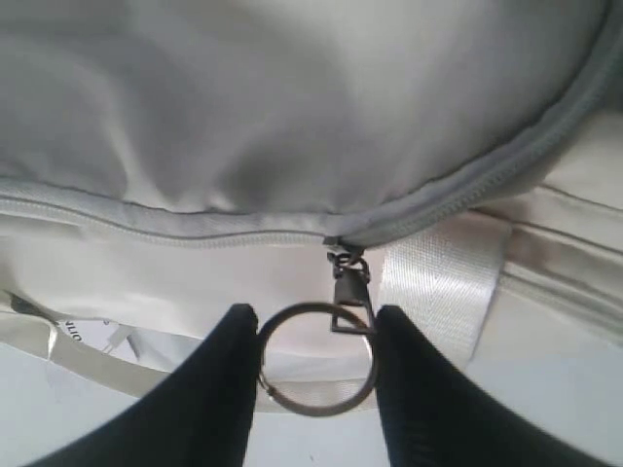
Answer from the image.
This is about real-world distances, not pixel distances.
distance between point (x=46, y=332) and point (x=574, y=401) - 29.3 centimetres
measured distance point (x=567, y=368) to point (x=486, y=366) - 4.3 centimetres
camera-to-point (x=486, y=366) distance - 28.0 centimetres
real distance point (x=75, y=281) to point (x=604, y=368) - 28.3 centimetres
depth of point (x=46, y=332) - 25.9 centimetres
